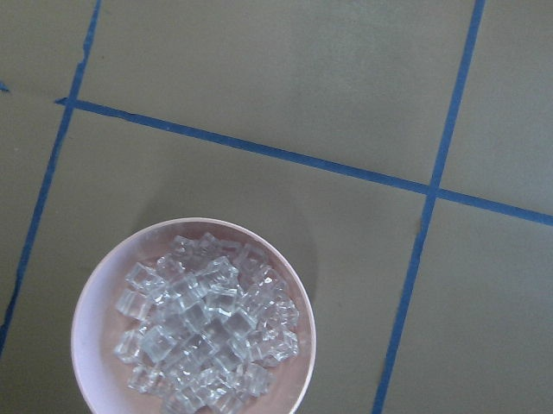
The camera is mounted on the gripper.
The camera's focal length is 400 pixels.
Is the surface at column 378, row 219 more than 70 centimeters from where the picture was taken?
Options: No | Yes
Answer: No
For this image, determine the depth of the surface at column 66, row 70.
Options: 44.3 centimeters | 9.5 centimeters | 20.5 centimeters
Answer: 44.3 centimeters
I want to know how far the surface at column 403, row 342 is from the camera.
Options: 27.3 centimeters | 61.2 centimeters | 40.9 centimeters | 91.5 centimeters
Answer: 40.9 centimeters
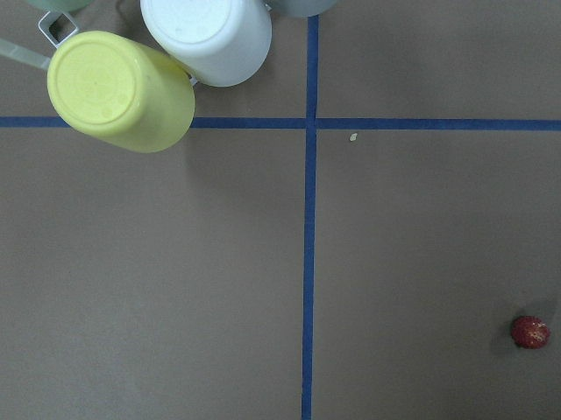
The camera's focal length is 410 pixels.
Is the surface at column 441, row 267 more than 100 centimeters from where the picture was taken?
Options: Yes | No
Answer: No
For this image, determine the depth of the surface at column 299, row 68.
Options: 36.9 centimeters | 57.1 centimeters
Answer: 36.9 centimeters
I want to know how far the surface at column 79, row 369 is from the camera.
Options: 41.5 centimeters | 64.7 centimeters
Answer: 41.5 centimeters
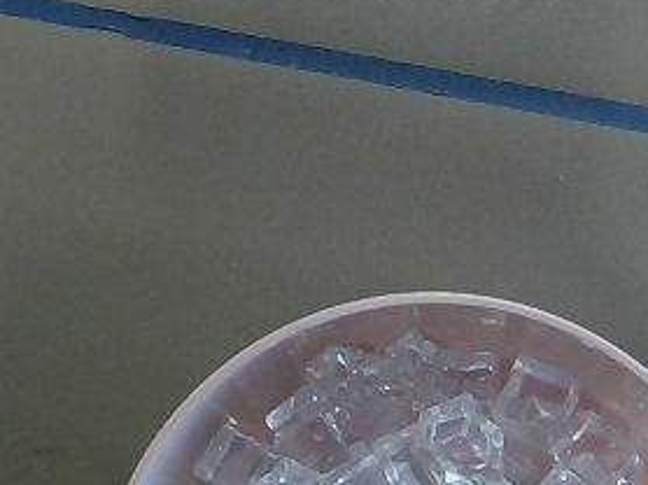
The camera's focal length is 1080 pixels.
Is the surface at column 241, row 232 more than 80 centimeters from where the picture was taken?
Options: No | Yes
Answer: No
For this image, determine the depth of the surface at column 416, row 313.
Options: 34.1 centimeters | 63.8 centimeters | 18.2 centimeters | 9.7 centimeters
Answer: 34.1 centimeters
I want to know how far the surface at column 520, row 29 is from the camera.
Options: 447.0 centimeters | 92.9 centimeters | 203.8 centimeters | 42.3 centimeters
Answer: 42.3 centimeters
